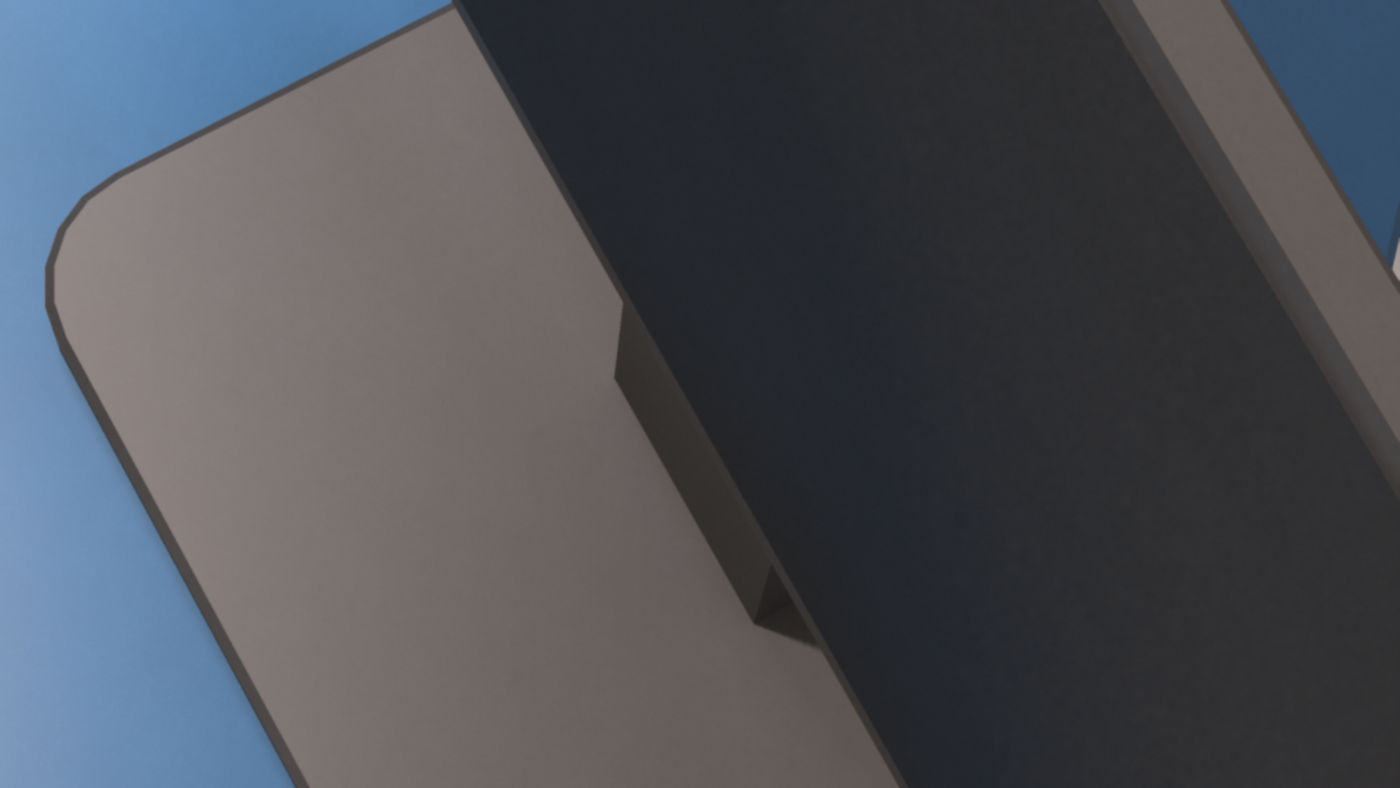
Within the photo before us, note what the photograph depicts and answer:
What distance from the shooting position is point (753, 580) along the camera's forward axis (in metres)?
0.862

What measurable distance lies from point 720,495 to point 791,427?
153 millimetres

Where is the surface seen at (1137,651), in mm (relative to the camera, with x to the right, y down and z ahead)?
(53, 31, 562)

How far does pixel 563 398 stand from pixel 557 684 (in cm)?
5.6

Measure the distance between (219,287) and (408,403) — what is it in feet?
0.141

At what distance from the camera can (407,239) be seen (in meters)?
0.903

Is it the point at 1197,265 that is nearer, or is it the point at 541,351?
the point at 1197,265

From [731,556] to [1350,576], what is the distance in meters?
0.414

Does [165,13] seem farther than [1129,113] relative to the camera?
Yes

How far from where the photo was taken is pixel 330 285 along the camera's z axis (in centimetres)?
90.0

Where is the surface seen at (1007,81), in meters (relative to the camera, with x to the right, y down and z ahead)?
(0.032, -0.033, 0.491)

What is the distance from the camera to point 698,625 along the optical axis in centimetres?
88.6

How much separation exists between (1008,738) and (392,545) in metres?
0.250

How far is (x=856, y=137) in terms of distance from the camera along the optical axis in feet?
1.860

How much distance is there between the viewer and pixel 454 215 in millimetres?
904

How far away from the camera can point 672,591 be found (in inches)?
34.95

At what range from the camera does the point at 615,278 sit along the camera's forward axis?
78.1cm

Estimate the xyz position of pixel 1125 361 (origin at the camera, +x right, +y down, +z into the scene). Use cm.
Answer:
(4.6, -0.4, 50.2)

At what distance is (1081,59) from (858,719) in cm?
43.2

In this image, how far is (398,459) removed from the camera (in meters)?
0.892

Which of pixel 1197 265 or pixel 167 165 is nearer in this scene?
pixel 1197 265
